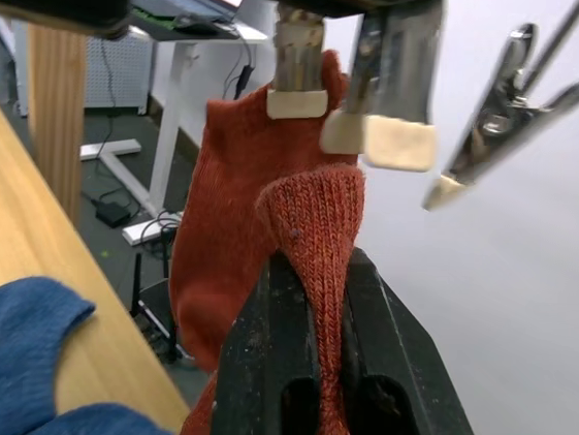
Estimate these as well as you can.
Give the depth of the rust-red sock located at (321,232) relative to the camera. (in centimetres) Roughly 7 cm from the viewpoint.
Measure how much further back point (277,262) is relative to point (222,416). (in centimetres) Something like 2 cm.
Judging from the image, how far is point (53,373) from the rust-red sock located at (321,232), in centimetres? It's about 22 cm.
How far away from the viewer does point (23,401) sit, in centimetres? Around 20 cm.
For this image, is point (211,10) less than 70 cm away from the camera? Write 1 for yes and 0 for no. 0
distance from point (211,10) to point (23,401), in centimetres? approx 113 cm
